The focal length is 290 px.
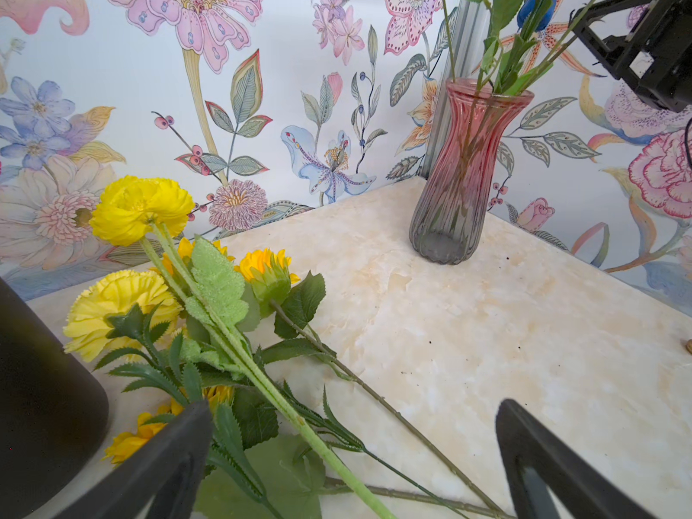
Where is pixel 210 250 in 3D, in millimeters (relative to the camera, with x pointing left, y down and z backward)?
(105, -7, -229)

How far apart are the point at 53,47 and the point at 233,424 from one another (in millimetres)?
346

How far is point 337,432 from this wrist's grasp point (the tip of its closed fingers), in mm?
152

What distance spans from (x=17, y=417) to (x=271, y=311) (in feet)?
0.614

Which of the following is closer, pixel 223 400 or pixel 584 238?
pixel 223 400

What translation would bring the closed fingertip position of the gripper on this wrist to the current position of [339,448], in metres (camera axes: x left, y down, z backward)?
(0.008, 0.094, -0.141)

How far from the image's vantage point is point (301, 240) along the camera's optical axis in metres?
0.444

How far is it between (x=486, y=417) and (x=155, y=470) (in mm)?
273

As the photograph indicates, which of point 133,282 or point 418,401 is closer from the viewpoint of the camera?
point 133,282

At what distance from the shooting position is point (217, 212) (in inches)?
17.22

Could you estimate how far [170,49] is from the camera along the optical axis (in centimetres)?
31.3

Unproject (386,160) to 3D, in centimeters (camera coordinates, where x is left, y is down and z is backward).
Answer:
(-8.6, -19.7, -61.2)

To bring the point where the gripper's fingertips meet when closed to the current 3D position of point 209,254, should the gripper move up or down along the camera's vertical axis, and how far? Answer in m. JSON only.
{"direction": "up", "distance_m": 0.052}

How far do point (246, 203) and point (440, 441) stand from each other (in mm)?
390

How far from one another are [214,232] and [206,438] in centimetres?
40.0

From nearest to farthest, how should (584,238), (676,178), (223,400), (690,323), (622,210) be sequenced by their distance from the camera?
(223,400) → (690,323) → (676,178) → (622,210) → (584,238)

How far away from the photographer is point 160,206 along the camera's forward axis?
23.8 centimetres

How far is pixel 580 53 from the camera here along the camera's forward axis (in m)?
0.439

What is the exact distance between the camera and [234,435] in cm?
16.8

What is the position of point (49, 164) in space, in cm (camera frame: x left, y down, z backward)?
(30.0, -9.0, -30.3)

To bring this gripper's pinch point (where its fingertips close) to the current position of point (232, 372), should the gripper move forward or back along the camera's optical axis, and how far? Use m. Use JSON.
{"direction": "forward", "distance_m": 0.111}

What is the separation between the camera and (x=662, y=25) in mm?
210

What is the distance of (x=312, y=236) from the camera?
454 mm

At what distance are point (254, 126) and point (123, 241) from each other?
0.779ft

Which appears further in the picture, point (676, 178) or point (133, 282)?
point (676, 178)

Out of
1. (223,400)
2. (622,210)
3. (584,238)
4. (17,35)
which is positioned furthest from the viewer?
(584,238)

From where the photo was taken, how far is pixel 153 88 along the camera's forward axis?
12.67 inches
